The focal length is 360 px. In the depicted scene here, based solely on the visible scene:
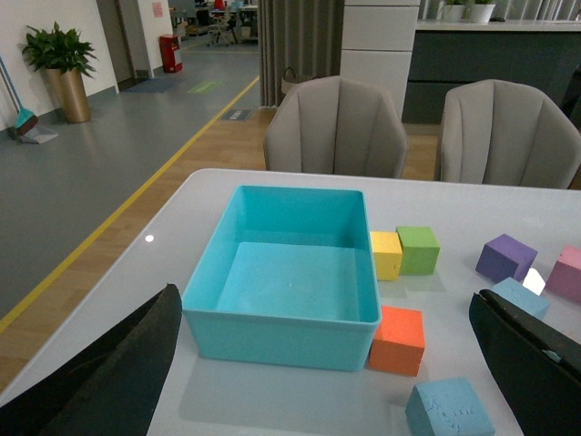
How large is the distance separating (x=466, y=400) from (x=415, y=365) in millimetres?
79

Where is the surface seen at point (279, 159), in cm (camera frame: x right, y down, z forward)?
(-3.2, -16.5, 103.6)

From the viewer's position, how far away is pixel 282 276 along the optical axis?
61.8cm

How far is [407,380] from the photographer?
453mm

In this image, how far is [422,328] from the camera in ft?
1.46

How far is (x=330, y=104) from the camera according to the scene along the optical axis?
100.6 centimetres

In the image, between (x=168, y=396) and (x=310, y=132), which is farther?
(x=310, y=132)

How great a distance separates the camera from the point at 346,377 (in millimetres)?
457

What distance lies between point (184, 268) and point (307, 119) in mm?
571

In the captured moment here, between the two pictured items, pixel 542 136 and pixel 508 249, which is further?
pixel 542 136

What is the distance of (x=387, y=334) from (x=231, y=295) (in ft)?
0.84

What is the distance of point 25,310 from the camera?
1516 millimetres

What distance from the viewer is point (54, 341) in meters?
0.50

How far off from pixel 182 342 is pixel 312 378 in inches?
7.37

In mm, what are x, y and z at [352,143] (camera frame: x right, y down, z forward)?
(175, -209, 1024)

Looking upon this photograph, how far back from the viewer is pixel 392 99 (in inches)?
38.90

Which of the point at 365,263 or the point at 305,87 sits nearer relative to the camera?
the point at 365,263

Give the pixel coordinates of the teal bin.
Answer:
[273,323]

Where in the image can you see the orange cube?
(399, 338)
